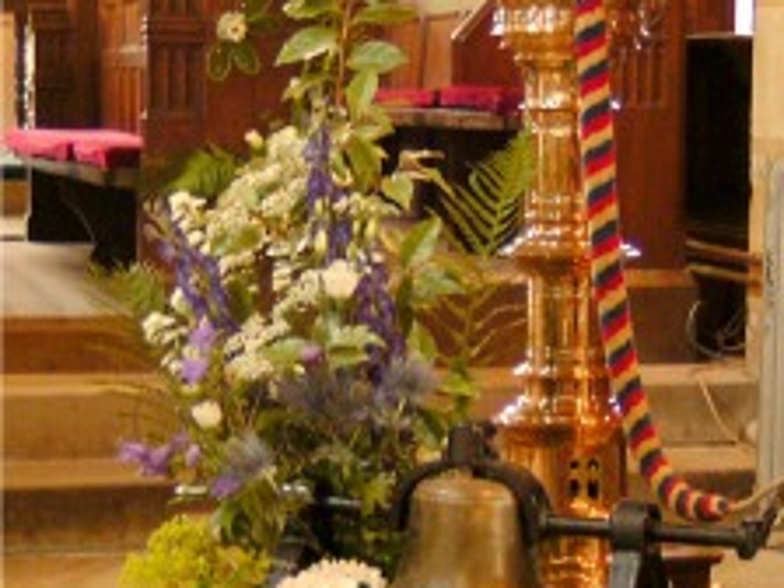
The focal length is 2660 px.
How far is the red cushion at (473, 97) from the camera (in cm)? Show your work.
Endpoints: (437, 94), (520, 102)
Real size ≈ 24.6 cm
Apparent size = √((520 − 437)² + (102 − 94)²) = 83 px
Distance from the camera = focal length × real size ÷ apparent size = 2660 × 24.6 ÷ 83 = 788.4 cm
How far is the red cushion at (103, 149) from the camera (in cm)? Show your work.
Endpoints: (71, 149), (142, 149)
Real size ≈ 22.3 cm
Apparent size = 142 − 71 = 71 px
Distance from the camera = focal length × real size ÷ apparent size = 2660 × 22.3 ÷ 71 = 835.5 cm
